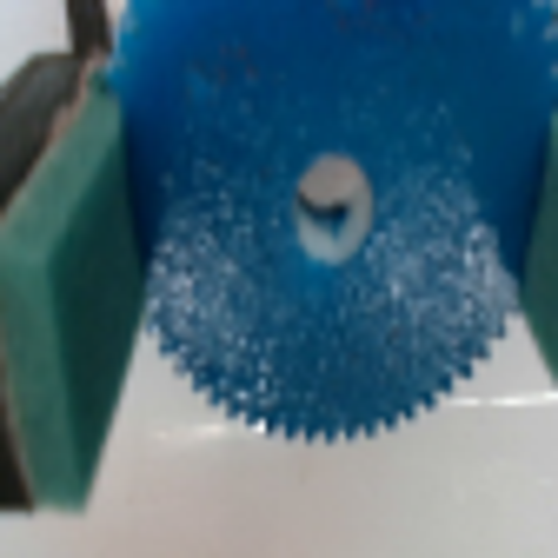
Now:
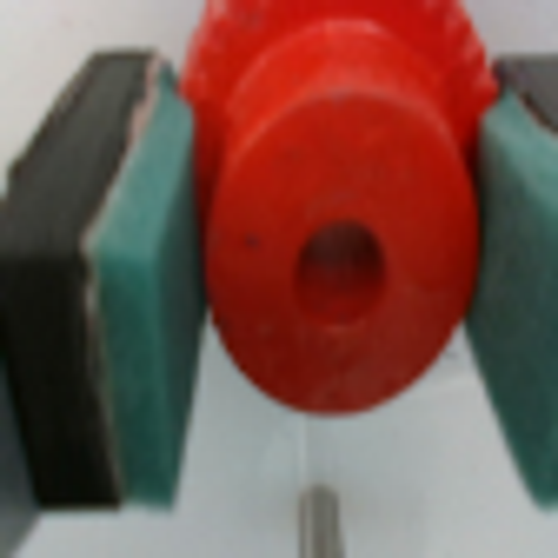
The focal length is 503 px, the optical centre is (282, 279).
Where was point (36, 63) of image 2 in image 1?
out of view
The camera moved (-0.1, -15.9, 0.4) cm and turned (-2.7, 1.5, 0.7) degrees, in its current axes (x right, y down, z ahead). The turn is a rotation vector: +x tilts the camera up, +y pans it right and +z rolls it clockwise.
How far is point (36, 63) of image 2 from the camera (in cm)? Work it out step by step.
Same point in image 1: out of view, so can't triangulate
Estimated depth ≈ 20.2 cm
